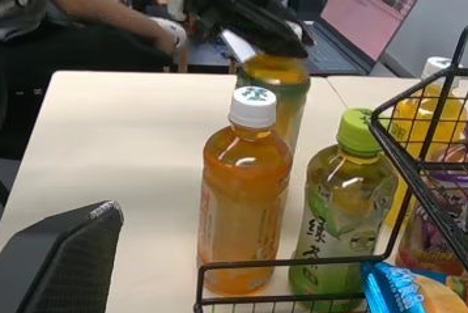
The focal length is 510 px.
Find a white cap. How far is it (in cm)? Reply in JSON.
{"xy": [252, 102], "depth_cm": 31.5}
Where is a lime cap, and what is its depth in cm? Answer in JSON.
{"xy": [354, 138], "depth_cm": 31.2}
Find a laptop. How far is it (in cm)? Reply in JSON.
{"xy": [373, 0], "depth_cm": 119.0}
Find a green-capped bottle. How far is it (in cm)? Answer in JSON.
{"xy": [352, 181], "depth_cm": 32.0}
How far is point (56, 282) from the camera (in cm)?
7.0
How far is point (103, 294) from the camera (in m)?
0.091
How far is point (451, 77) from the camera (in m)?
0.245
